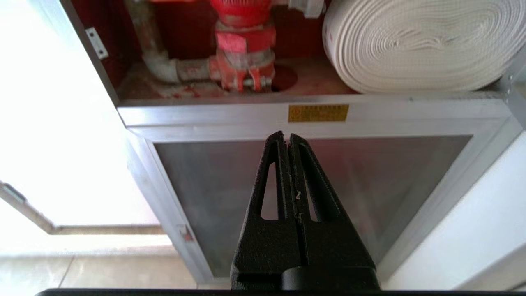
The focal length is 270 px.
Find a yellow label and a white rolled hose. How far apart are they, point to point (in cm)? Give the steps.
Yellow label: pixel (318, 112), depth ~ 42.2 cm
White rolled hose: pixel (423, 40), depth ~ 38.6 cm
Difference in the image plane ~ 17.6 cm
Depth difference = 42.2 - 38.6 = 3.6 cm
Distance = sqrt(difference in the image plane**2 + depth difference**2) = sqrt(17.6**2 + 3.6**2) = 18.0 cm
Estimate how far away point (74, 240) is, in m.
1.140
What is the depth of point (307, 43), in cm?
50.2
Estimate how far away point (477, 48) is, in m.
0.389
